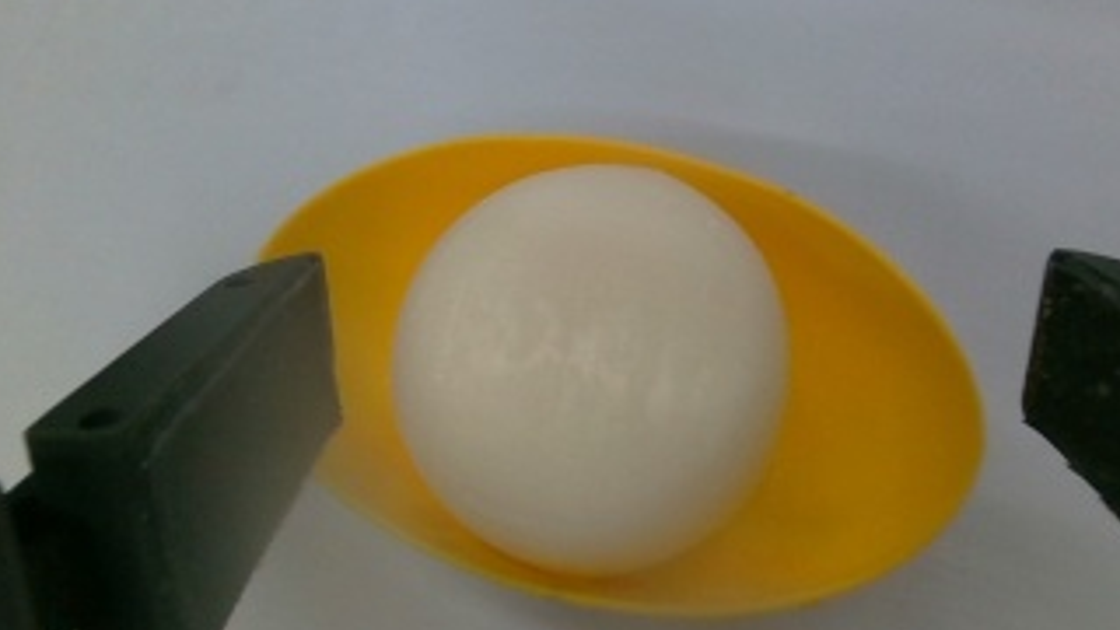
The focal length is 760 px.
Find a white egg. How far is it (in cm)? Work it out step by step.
Position in the image: (589, 358)
Endpoints: (589, 166), (589, 572)
Size in pixels = 572 − 166 = 406 px
Actual size ≈ 6.5 cm
Distance = focal length × actual size ÷ size in pixels = 760 × 6.5 ÷ 406 = 12.2 cm
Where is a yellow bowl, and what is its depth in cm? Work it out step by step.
Position in the image: (873, 463)
Endpoints: (573, 600), (663, 150)
Size in pixels = √((663 − 573)² + (600 − 150)²) = 459 px
Actual size ≈ 7.9 cm
Distance = focal length × actual size ÷ size in pixels = 760 × 7.9 ÷ 459 = 13.1 cm
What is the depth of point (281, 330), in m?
0.080
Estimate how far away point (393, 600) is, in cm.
16.7
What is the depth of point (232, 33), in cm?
25.0
